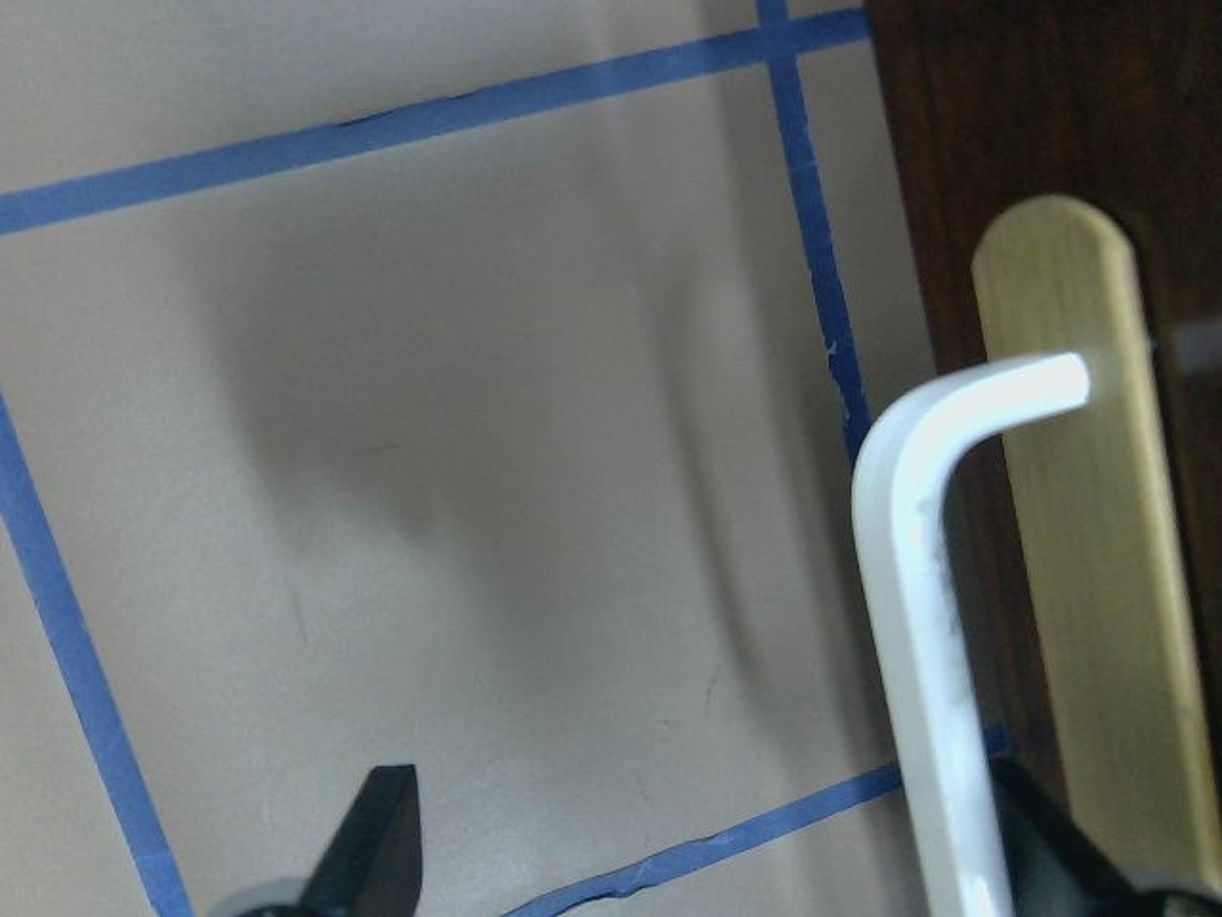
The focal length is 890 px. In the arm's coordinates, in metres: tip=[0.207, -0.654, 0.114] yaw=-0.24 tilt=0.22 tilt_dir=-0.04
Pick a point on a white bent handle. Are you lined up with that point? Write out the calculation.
White bent handle: at (919, 440)
Spot straight below the gripper: (577, 623)
Error right in the picture ≈ 0.035 m
Error up in the picture ≈ 0.061 m
Picture right, in the arm's axes = (cos(yaw), sin(yaw)) = (cos(-0.24), sin(-0.24)) = (0.971, -0.238)
Picture up, in the arm's axes = (-sin(yaw), cos(yaw)) = (0.238, 0.971)
Move = error right × picture right + error up × picture up = 0.035 × (0.971, -0.238) + 0.061 × (0.238, 0.971) = (0.049, 0.051) m
New position = tip + move = (0.207, -0.654) + (0.049, 0.051) = (0.256, -0.603) m
Length of the move = √(0.049² + 0.051²) = 0.071 m
Lined up (within 0.02 m)? 0.071 ≥ 0.02, so no
